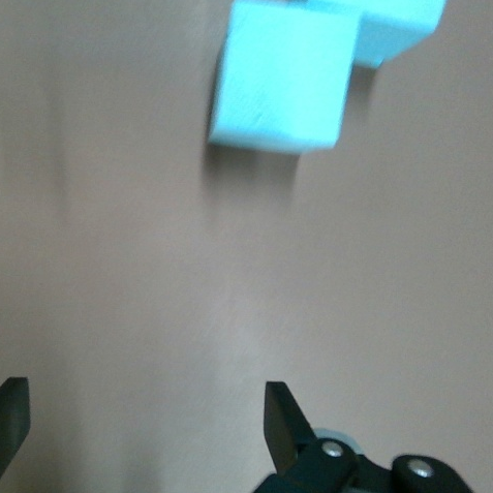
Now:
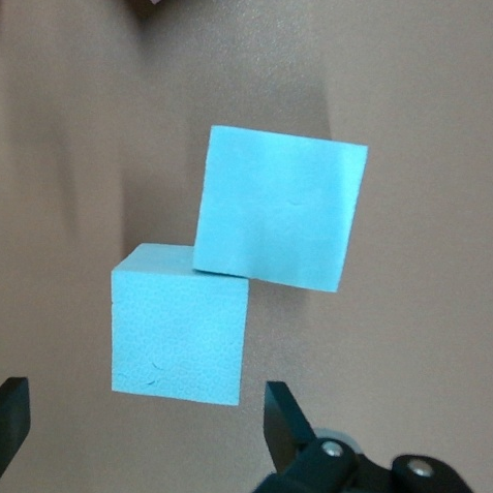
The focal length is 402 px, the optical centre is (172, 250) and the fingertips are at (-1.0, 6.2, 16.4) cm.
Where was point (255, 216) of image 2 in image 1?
out of view
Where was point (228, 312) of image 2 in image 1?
[338, 45]
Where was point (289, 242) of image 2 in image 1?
out of view
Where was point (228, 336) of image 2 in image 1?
[336, 69]
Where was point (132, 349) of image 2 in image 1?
[244, 80]
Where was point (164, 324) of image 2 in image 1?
[277, 55]
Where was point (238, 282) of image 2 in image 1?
[351, 14]
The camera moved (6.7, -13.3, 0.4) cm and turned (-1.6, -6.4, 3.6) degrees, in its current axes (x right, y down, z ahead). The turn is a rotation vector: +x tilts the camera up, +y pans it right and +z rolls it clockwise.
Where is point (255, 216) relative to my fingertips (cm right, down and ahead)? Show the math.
In image 1: out of view, so can't triangulate
Depth by eye ≈ 16.2 cm
Right of the camera = (x - centre x) · depth / focal length = (255 - 172) · 16.2 / 402 = 3.3 cm
Down from the camera = (y - centre y) · depth / focal length = (216 - 250) · 16.2 / 402 = -1.4 cm
Offset = (right, down, depth) - fingertips = (3.3, -1.4, 16.2) - (-1.0, 6.2, 16.4) = (4.3, -7.6, -0.2) cm
Would the fingertips close on that exact spot? no
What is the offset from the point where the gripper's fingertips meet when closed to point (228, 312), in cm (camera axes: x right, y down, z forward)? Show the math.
In image 1: (338, 45)
Lens distortion: small
Corrected for the turn = (338, 45) rotated by (1.6, 6.4, -3.6) degrees = (382, 7)
Shift in y = 7 - 312 = -305 px
Pixels from centre = 7 - 250 = -243 px
Depth = (focal length · move down - pixels from centre · move ahead) / shift = (402 · (-13.3) - (-243) · 0.4) / (-305) = (-5346.6 - (-97.2)) / (-305) = -5249.4 / (-305) = 17.2 cm
Right of the camera = (x - centre x) · depth / focal length = (228 - 172) · 17.2 / 402 = 2.4 cm
Down from the camera = (y - centre y) · depth / focal length = (312 - 250) · 17.2 / 402 = 2.7 cm
Offset = (right, down, depth) - fingertips = (2.4, 2.7, 17.2) - (-1.0, 6.2, 16.4) = (3.4, -3.5, 0.8) cm
Would the fingertips close on that exact spot? no
